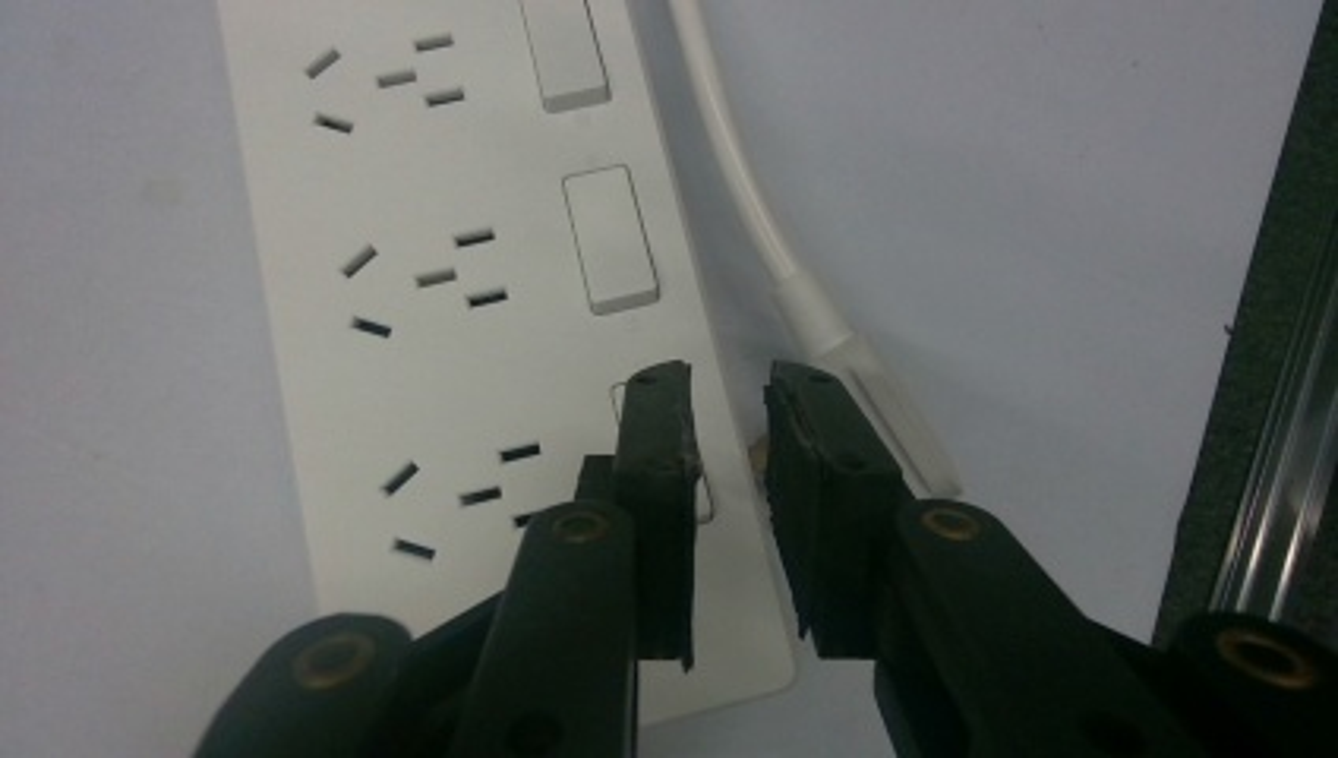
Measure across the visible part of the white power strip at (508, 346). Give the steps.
Physical span ≈ 8.3 cm
Endpoints: (286, 387), (705, 311)
Span in the image = √((705 - 286)² + (387 - 311)²) = 426 px
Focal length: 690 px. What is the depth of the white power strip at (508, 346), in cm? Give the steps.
Distance = focal length × physical span / span in the image = 690 × 8.3 / 426 = 13.4 cm
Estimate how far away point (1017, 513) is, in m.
0.160
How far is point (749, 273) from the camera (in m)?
0.164
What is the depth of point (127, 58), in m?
0.167
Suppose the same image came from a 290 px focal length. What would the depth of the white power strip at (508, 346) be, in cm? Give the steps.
Distance = focal length × physical span / span in the image = 290 × 8.3 / 426 = 5.7 cm
